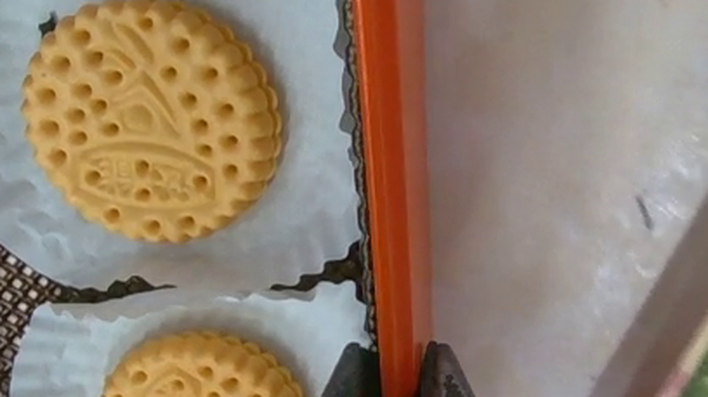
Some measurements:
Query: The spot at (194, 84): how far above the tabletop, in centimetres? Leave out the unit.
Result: 1.6
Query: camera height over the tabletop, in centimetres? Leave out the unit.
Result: 15.1
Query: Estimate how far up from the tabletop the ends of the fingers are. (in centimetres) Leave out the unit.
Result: 1.9
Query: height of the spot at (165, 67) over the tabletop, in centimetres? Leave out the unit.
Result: 1.5
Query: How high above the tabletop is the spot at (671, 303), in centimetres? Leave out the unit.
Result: 0.0
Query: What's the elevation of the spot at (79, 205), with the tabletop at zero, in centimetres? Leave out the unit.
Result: 1.5
